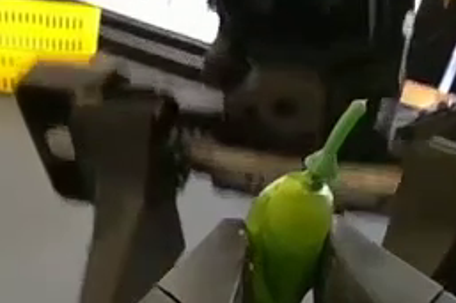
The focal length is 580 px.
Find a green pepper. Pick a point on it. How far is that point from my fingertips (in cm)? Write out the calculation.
Where the fingertips would meet: pixel (275, 253), depth ≈ 11.0 cm
Green pepper: pixel (293, 206), depth ≈ 9.3 cm
Ahead = object depth − fingertip depth = 9.3 − 11.0 = -1.7 cm
Right of the fingertips ≈ 0.1 cm
Down from the fingertips ≈ -1.0 cm
Straight-line distance = √(ahead² + right² + down²) = √((-1.7)² + 0.1² + (-1.0)²) = 2.0 cm
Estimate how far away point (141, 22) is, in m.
0.730
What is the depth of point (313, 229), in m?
0.094
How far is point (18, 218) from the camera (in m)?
0.428
